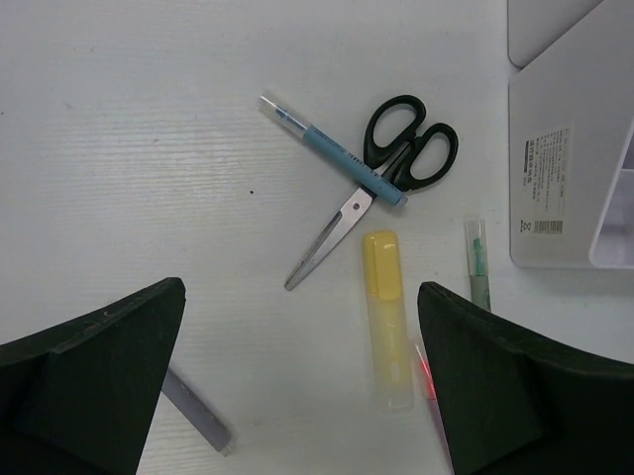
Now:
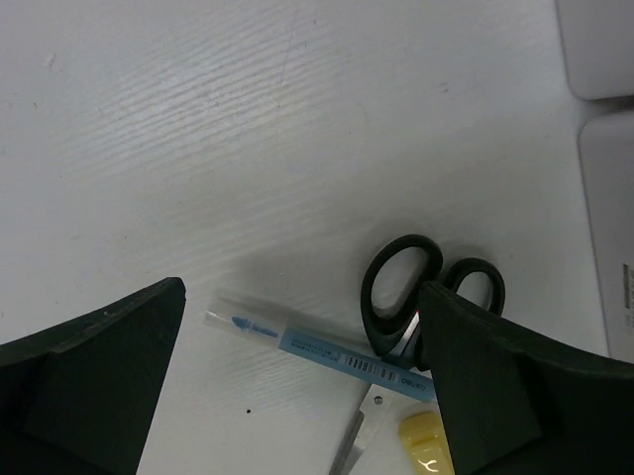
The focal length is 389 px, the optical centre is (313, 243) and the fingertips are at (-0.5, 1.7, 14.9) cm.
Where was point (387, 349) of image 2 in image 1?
[375, 166]
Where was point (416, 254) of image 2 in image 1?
[408, 113]
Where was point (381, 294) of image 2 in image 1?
[380, 132]
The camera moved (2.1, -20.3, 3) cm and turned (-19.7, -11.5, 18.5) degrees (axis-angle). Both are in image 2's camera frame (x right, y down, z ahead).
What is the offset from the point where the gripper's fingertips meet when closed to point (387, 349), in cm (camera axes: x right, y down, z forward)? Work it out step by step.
Same point in image 1: (375, 166)
Lens distortion: small
Corrected for the turn = (375, 166) rotated by (19.7, 11.5, -18.5) degrees = (416, -31)
Disparity in y = -31 - 349 = -380 px
Pixels from centre = -31 - 243 = -274 px
Depth = (focal length * move down - pixels from centre * move ahead) / disparity = (389 * (-20.3) - (-274) * 3) / (-380) = (-7896.7 - (-822)) / (-380) = -7074.7 / (-380) = 18.6 cm
Right of the camera = (x - centre x) * depth / focal length = (387 - 313) * 18.6 / 389 = 3.5 cm
Down from the camera = (y - centre y) * depth / focal length = (349 - 243) * 18.6 / 389 = 5.1 cm
From the fingertips = (right, down, depth) - fingertips = (3.5, 5.1, 18.6) - (-0.5, 1.7, 14.9) = (4.0, 3.4, 3.7) cm
Would the fingertips close on that exact spot? no
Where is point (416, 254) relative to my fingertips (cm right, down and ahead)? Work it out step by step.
Same point in image 1: (408, 113)
Lens distortion: small
Corrected for the turn = (408, 113) rotated by (19.7, 11.5, -18.5) degrees = (441, -127)
Disparity in y = -127 - 254 = -381 px
Pixels from centre = -127 - 243 = -370 px
Depth = (focal length * move down - pixels from centre * move ahead) / disparity = (389 * (-20.3) - (-370) * 3) / (-381) = (-7896.7 - (-1110)) / (-381) = -6786.7 / (-381) = 17.8 cm
Right of the camera = (x - centre x) * depth / focal length = (416 - 313) * 17.8 / 389 = 4.7 cm
Down from the camera = (y - centre y) * depth / focal length = (254 - 243) * 17.8 / 389 = 0.5 cm
From the fingertips = (right, down, depth) - fingertips = (4.7, 0.5, 17.8) - (-0.5, 1.7, 14.9) = (5.2, -1.2, 2.9) cm
Would the fingertips close on that exact spot? no
